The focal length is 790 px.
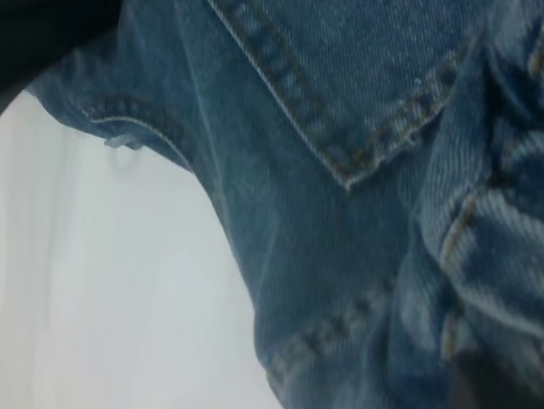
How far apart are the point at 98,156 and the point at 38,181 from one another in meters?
0.06

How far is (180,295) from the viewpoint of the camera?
33.5cm

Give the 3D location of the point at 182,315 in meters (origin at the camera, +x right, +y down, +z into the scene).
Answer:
(-0.038, 0.047, 0.335)

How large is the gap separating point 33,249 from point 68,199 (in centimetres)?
5.2

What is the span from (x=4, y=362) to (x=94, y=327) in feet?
0.40

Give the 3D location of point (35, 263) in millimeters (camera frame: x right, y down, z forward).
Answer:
(-129, 32, 427)

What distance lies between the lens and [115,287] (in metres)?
0.37

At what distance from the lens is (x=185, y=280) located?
0.33 metres

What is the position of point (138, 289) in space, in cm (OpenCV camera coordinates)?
(-6.0, 3.9, 35.7)

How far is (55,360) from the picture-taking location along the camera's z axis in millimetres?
424

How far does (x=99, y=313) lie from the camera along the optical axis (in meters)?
0.38

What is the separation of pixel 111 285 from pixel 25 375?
12.4 cm

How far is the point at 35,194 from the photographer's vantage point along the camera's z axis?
418 mm

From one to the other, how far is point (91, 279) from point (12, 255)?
0.09 metres

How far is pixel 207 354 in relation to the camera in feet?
1.07

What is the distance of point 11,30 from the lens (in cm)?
27.9

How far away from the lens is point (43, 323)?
1.407 feet
